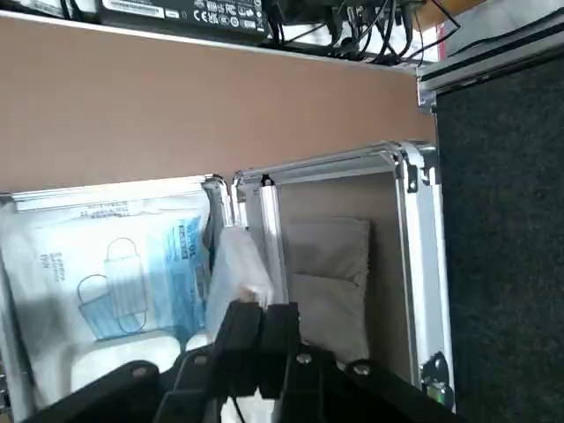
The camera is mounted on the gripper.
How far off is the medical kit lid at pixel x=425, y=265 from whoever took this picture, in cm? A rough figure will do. 16 cm.
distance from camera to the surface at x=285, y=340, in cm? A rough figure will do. Approximately 12 cm.
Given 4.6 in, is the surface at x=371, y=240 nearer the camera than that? No
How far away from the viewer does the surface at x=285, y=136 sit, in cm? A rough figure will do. The depth is 45 cm.
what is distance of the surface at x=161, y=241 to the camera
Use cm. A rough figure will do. The depth is 27 cm.
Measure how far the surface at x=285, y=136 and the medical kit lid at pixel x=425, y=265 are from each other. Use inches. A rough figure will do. Looks like 13 in.
